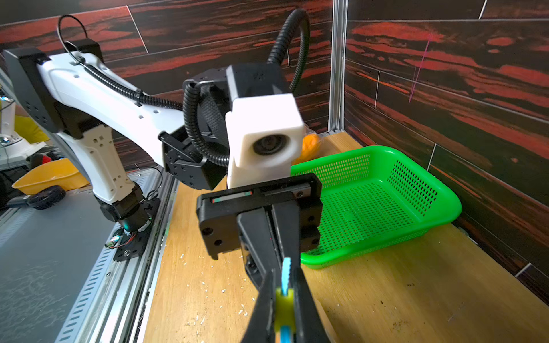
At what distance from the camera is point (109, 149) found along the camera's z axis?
40.2 cm

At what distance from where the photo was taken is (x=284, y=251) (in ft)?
0.396

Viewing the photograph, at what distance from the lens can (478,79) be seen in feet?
1.099

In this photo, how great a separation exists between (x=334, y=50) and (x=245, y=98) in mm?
761

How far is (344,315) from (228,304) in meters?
0.227

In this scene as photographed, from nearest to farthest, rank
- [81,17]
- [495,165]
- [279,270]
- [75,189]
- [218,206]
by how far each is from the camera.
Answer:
[279,270], [218,206], [495,165], [81,17], [75,189]

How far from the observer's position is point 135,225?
53.6 cm

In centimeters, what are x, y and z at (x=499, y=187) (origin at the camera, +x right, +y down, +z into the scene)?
(40.3, 3.0, 34.9)

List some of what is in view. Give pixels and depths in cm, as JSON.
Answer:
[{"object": "blue strip", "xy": [285, 273], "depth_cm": 9.0}, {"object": "yellow-green slider", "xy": [284, 305], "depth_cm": 7.8}]

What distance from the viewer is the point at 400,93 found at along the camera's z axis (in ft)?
1.670

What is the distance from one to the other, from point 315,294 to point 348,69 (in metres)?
0.692

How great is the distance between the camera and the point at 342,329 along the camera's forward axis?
336mm

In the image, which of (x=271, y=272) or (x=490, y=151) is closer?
(x=271, y=272)

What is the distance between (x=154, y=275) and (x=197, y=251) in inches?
4.14

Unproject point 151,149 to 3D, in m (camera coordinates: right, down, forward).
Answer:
(-0.165, -0.025, 0.249)

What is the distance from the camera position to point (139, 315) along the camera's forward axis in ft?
1.319

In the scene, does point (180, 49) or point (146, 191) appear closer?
point (180, 49)

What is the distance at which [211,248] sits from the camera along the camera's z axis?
0.157 meters
